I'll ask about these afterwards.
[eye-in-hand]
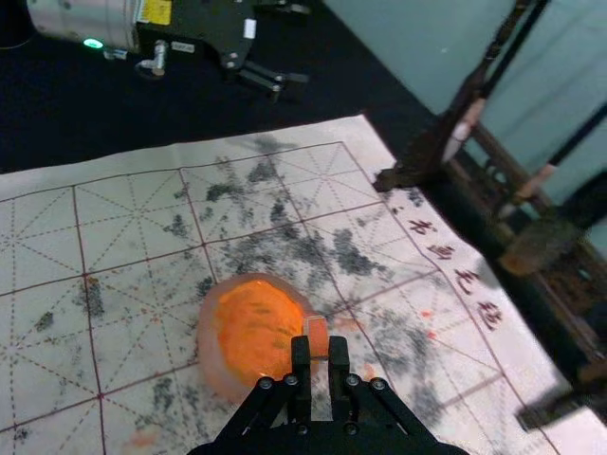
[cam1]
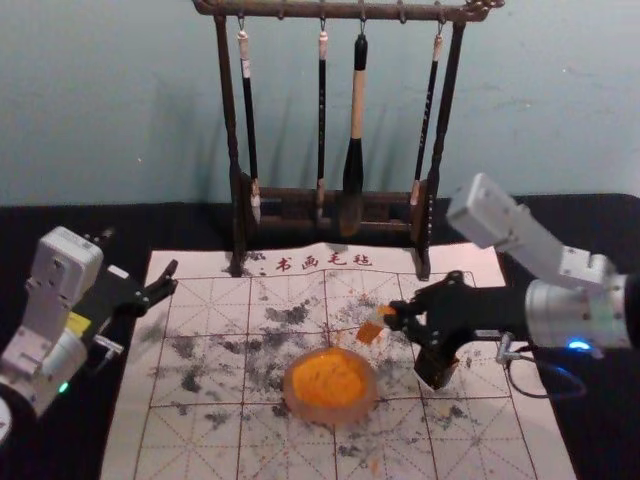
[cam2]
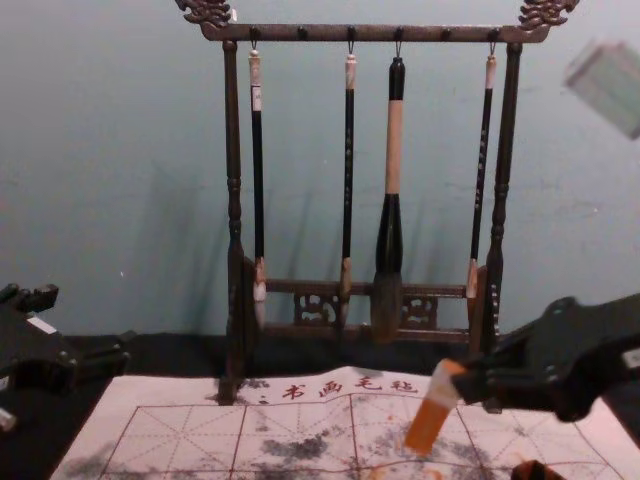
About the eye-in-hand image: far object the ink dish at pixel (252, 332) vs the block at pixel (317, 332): ink dish
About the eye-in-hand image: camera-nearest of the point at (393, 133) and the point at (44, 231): point at (44, 231)
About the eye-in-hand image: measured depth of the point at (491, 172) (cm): 32.9
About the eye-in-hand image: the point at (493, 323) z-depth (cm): 32.7
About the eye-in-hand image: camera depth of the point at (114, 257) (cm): 31.6
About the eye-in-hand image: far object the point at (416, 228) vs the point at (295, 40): point at (295, 40)
